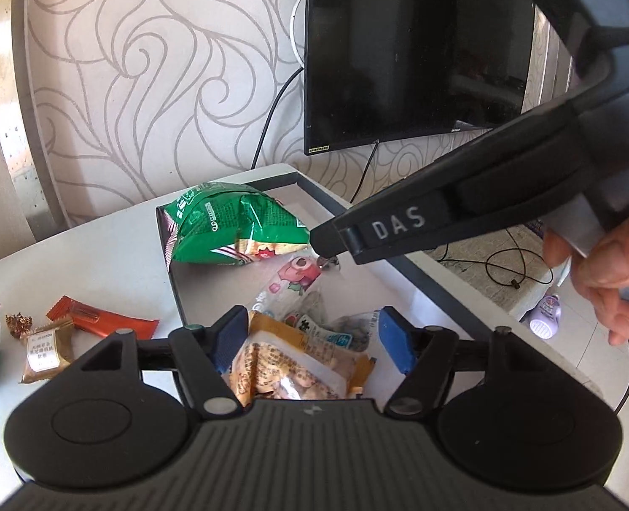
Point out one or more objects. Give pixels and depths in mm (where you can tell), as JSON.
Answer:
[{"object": "small panda-wrapped snack", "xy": [322, 330]}, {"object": "pink packet", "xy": [294, 276], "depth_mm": 232}, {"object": "dark screen", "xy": [412, 59], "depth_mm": 532}, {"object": "dark-rimmed tray", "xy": [173, 278]}, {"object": "green chip bag", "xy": [231, 227], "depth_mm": 245}, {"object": "orange-yellow snack bag", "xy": [298, 367]}]

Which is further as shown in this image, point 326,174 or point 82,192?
point 326,174

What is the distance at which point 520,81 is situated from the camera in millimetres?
792

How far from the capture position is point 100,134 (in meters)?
0.394

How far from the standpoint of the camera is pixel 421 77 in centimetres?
57.3

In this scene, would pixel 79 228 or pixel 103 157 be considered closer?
pixel 79 228

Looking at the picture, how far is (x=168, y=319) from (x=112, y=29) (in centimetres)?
43.5

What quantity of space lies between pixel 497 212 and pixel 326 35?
49.5 centimetres

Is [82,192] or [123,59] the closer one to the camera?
[123,59]

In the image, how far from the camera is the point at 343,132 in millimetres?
554

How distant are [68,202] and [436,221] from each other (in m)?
0.571

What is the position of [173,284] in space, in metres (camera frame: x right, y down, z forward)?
(-0.105, 0.022, 0.218)

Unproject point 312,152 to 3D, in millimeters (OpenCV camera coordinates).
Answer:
(-4, -183, 544)

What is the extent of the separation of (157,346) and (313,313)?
0.423ft

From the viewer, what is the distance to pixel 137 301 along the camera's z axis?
252mm

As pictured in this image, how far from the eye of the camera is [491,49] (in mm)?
631

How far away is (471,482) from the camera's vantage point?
0.124ft

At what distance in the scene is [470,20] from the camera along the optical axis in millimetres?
540
